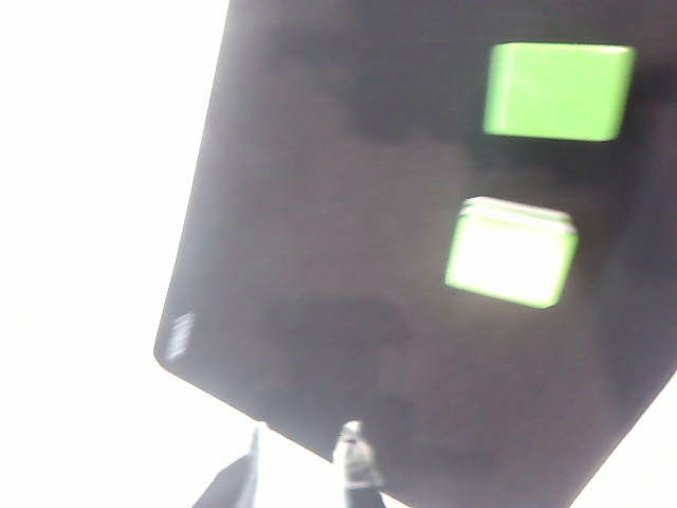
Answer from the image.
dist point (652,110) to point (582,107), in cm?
roughly 5.2 cm
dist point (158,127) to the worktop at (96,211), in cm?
roughly 8.0 cm
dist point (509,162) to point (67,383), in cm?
roughly 37.5 cm
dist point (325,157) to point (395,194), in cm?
roughly 4.3 cm
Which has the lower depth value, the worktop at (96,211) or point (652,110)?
point (652,110)
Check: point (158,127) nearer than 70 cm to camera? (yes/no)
yes
